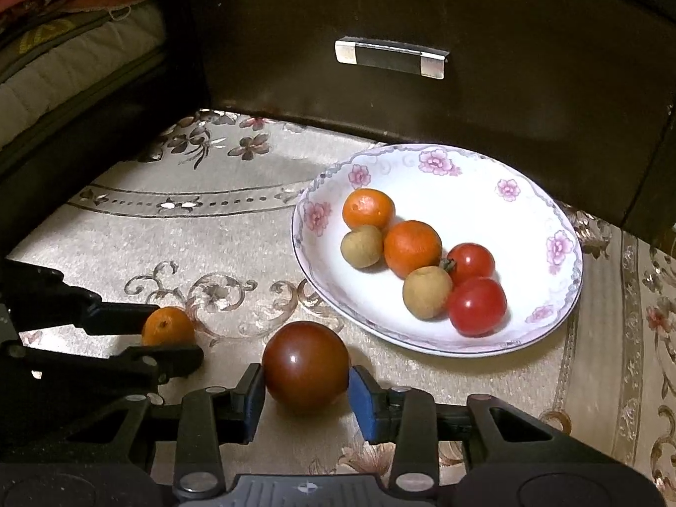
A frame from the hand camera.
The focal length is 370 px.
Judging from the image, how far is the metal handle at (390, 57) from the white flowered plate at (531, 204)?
0.150 m
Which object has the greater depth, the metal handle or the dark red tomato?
The metal handle
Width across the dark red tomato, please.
0.035 m
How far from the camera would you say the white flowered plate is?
0.222 m
